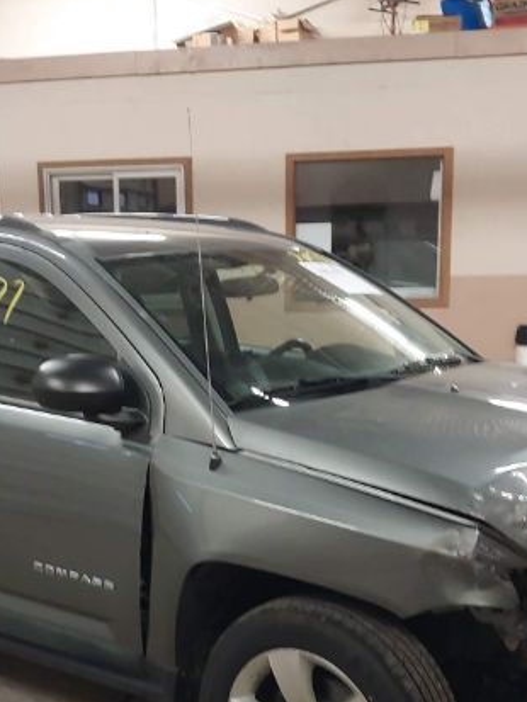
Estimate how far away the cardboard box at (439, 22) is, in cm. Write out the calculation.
Opposite edges: (412, 24), (458, 22)
True span: about 36.2 cm
Span in the image = sqrt((458 - 412)^2 + (24 - 22)^2) = 46 px
Focal length: about 1070 px
Depth = focal length * true span / span in the image = 1070 * 36.2 / 46 = 842.0 cm
